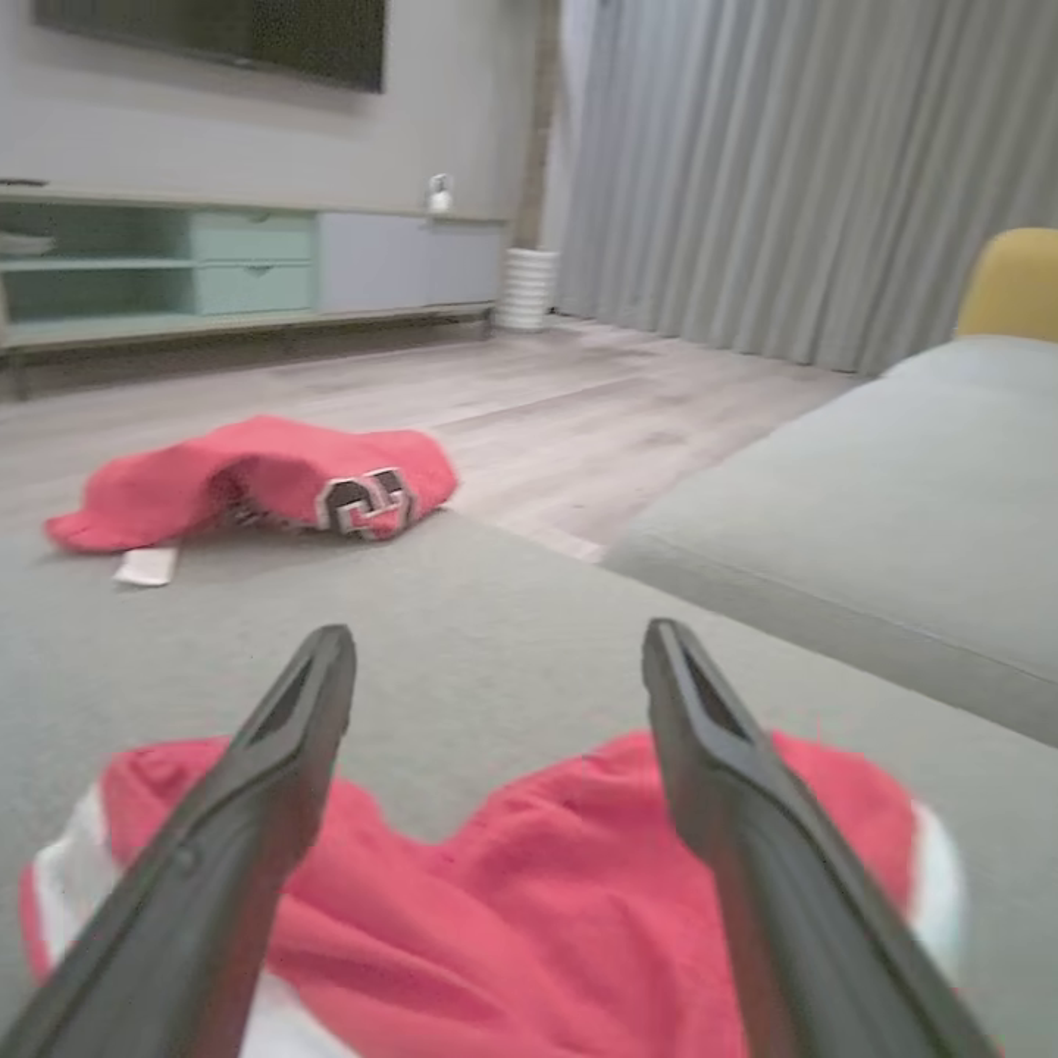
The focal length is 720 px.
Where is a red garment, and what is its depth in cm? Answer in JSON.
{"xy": [288, 472], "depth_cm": 41.5}
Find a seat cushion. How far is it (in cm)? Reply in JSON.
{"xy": [994, 541], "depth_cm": 58.3}
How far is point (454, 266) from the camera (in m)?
2.94
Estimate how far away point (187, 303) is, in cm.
216.4
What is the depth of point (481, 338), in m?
3.32
